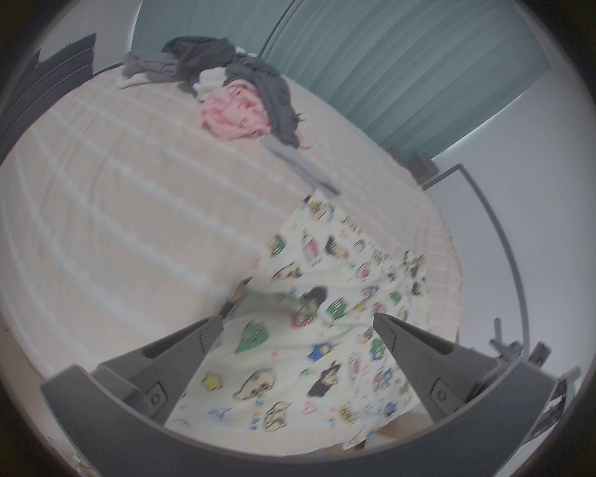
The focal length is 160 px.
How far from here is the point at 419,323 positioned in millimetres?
334

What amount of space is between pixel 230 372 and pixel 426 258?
0.78 m

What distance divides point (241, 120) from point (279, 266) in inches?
11.95

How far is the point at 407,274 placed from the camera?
16.97 inches

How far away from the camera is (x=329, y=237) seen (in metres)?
0.31

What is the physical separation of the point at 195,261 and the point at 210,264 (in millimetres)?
20

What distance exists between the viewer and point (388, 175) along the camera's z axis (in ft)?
2.58

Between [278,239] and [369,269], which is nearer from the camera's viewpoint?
[278,239]

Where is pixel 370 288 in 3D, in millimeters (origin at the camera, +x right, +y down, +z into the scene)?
(151, 105, 310)

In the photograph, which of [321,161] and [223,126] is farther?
[321,161]

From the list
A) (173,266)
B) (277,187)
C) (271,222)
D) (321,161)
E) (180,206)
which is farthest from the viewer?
(321,161)

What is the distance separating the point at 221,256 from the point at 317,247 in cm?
16.1

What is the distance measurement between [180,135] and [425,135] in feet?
5.99

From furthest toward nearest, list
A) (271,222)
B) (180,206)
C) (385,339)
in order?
(271,222) > (180,206) > (385,339)

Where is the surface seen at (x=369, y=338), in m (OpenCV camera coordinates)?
(0.142, 0.199, 0.271)

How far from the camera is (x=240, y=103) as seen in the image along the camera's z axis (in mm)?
266

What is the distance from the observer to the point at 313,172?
37.8 cm

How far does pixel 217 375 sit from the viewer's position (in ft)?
0.46

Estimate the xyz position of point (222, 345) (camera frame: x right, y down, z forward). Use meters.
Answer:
(-0.088, 0.126, 0.157)

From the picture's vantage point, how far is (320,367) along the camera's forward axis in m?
0.20

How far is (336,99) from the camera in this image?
3.327 ft

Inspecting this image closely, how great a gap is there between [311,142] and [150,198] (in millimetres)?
459

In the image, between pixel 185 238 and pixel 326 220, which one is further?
pixel 326 220
